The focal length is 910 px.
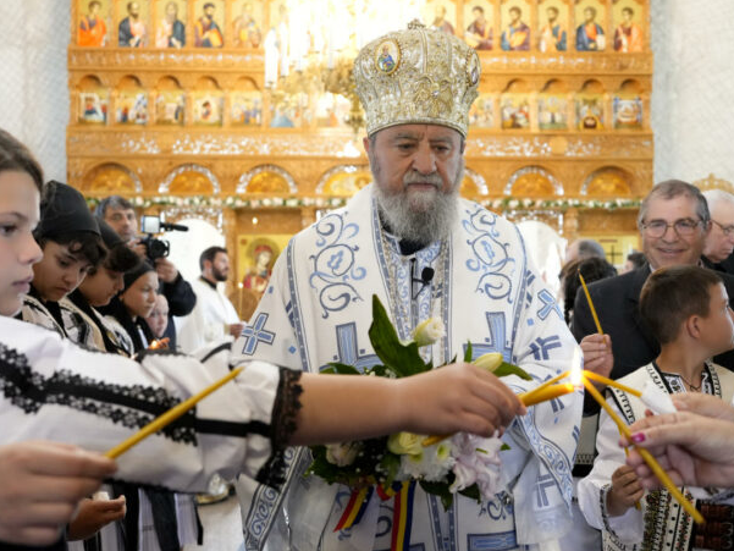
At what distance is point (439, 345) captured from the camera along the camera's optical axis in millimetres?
2330

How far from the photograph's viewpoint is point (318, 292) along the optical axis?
7.93ft

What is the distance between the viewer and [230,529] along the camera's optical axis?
644cm

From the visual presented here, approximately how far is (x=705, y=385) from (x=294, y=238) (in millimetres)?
1285

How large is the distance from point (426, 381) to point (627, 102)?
1186 cm

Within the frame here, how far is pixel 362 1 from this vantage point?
726 centimetres

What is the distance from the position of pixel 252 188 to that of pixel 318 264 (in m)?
10.2

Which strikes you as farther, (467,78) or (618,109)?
(618,109)

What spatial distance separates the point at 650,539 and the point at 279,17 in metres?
10.9

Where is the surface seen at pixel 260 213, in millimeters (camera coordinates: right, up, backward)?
(-1455, 853, -12545)

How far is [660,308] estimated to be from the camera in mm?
2635

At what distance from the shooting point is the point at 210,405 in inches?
48.2

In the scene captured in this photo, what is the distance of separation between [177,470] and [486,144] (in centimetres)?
1137

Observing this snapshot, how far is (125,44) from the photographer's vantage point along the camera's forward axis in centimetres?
1250

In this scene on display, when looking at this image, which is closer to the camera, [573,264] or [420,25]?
[420,25]

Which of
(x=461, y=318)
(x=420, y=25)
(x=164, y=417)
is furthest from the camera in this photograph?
(x=420, y=25)

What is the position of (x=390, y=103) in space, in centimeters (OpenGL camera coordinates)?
(7, 50, -267)

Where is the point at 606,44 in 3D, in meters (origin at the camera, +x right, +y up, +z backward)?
(3.27, 3.15, -12.36)

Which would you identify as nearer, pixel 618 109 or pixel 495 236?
pixel 495 236

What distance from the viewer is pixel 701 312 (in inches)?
101

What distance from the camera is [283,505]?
2.22 meters

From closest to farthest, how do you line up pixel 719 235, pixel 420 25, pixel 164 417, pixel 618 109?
pixel 164 417
pixel 420 25
pixel 719 235
pixel 618 109

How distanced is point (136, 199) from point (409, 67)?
9920 mm
